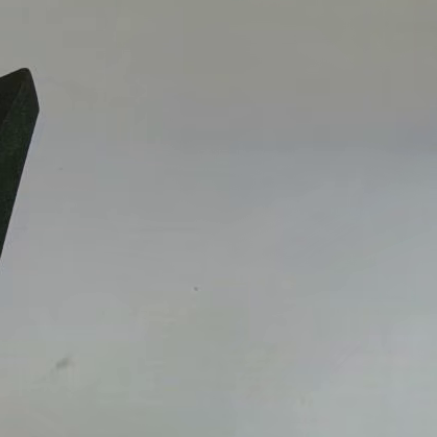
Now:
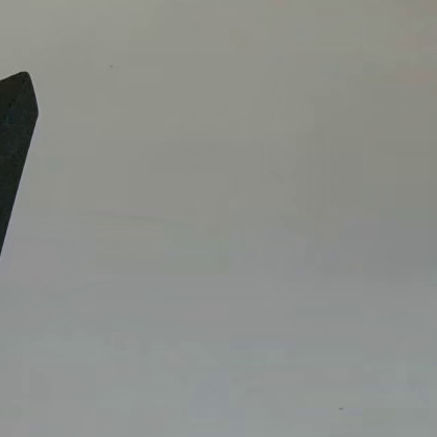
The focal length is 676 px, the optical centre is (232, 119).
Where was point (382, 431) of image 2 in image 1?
[225, 300]
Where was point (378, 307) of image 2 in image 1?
[235, 177]
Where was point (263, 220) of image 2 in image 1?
[127, 74]
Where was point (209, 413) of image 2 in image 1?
[50, 275]
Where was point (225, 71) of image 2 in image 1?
out of view
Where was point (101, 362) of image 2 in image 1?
out of view
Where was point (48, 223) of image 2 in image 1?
out of view
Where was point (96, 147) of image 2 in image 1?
out of view
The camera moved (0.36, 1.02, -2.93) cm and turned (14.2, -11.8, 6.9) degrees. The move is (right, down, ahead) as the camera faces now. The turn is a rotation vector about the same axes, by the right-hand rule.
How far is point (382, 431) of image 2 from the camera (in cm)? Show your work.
In image 1: (225, 300)
Lens distortion: small
Without the rotation = (225, 300) rotated by (-14.2, 11.8, -6.9) degrees = (409, 494)
Disparity in y = 494 − 431 = 63 px
Pixels from centre = 494 − 119 = 375 px
Depth = (focal length × move down − pixels from centre × move ahead) / disparity = (676 × 1.02 − 375 × (-2.93)) / 63 = (689.52 − (-1098.75)) / 63 = 1788.27 / 63 = 28.4 cm
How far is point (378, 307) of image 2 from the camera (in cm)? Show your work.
In image 1: (235, 177)
Lens distortion: small
Without the rotation = (235, 177) rotated by (-14.2, 11.8, -6.9) degrees = (399, 347)
Disparity in y = 347 − 307 = 40 px
Pixels from centre = 347 − 119 = 228 px
Depth = (focal length × move down − pixels from centre × move ahead) / disparity = (676 × 1.02 − 228 × (-2.93)) / 40 = (689.52 − (-668.04)) / 40 = 1357.56 / 40 = 33.9 cm
